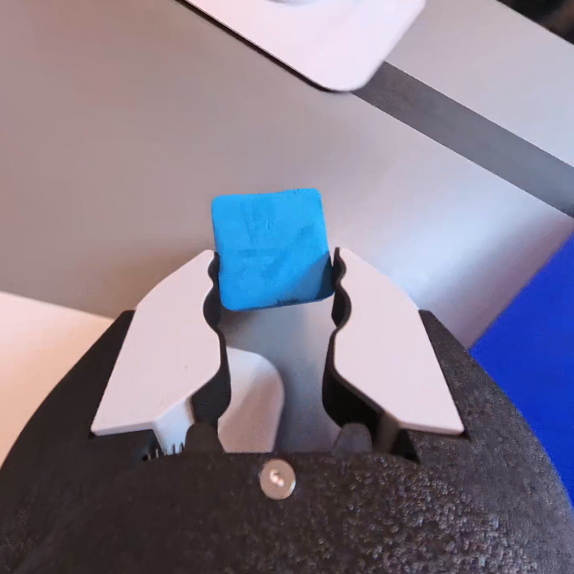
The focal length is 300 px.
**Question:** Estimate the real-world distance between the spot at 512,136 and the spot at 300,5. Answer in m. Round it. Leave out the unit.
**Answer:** 0.20

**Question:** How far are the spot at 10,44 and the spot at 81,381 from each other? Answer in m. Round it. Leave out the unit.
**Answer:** 0.25

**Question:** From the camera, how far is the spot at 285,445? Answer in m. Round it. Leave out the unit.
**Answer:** 0.16

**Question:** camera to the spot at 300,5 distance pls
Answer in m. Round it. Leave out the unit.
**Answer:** 0.23

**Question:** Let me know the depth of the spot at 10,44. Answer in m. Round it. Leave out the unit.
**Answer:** 0.18

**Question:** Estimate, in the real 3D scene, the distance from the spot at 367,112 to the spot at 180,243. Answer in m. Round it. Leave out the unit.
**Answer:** 0.17

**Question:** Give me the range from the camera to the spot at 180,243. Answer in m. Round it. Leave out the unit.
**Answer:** 0.17

